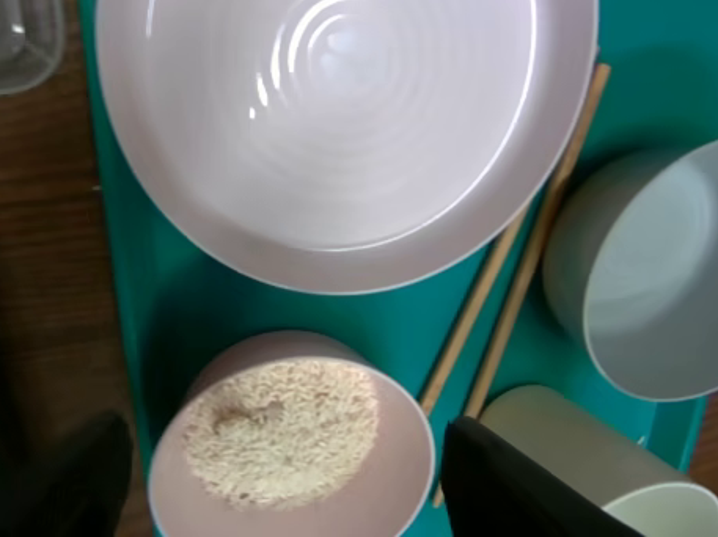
If the camera pans left, does the teal tray near (693, 41) leave the frame earlier or later than whatever is at the centre right now?
earlier

If the photo were flipped horizontally, which side would the teal tray near (693, 41) be on, left or right?
left

